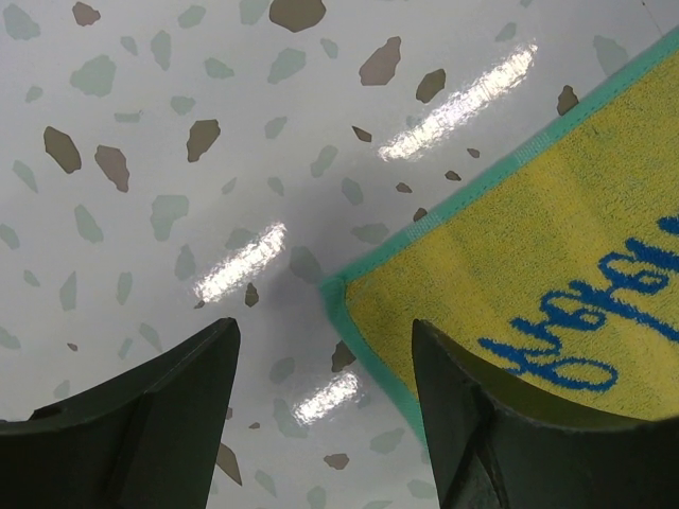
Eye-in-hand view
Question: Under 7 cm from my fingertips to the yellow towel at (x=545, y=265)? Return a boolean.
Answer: False

